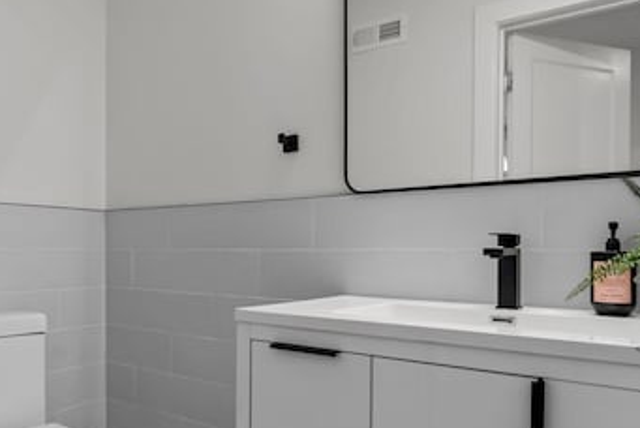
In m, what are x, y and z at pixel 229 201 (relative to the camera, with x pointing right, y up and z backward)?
(-0.31, 0.04, -2.02)

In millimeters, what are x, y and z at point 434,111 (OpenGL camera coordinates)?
(303, 272, -1673)

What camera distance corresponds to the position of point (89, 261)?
89.6 inches

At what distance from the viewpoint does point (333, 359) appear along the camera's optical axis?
121 centimetres

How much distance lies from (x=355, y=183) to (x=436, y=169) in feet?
0.80

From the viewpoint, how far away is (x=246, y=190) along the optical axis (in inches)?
78.4

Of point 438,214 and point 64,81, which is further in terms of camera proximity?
point 64,81

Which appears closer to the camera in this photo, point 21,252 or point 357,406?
point 357,406

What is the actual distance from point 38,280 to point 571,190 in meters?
1.76

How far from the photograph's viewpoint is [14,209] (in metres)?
2.03

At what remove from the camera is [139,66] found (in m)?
2.29

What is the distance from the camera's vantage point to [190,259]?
2.09 meters

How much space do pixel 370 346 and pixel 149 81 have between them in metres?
1.53

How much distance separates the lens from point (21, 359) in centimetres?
179

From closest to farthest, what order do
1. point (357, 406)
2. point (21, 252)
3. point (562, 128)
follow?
point (357, 406) < point (562, 128) < point (21, 252)

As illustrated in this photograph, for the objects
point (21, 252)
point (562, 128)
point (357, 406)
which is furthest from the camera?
point (21, 252)

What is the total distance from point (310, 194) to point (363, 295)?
1.18 feet

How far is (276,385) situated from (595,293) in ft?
2.42

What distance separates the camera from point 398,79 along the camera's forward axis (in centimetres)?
173

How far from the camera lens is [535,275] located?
1512 mm

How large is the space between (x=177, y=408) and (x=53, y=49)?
4.65 feet

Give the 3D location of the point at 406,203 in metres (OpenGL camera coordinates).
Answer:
(0.23, 0.03, -1.70)

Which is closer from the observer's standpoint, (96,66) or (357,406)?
(357,406)
